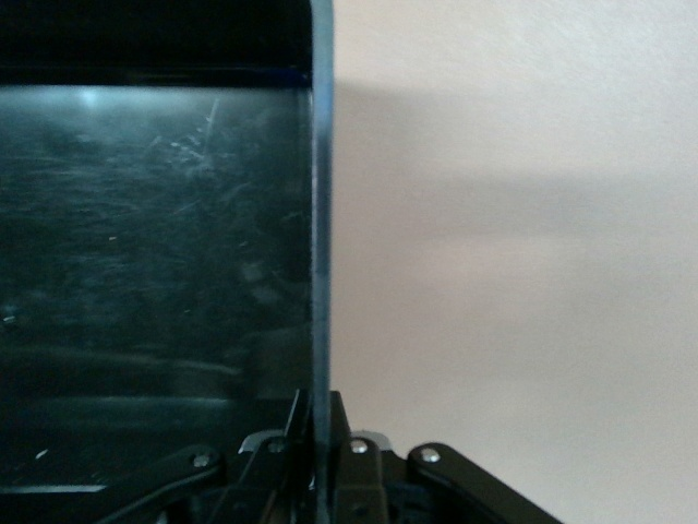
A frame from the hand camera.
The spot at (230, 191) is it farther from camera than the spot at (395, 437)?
No.
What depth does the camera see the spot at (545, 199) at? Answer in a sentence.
That's 20.8 cm.
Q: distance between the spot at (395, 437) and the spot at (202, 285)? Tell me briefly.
Somewhere around 14.0 cm.
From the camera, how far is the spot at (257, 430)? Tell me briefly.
About 23.0 cm.
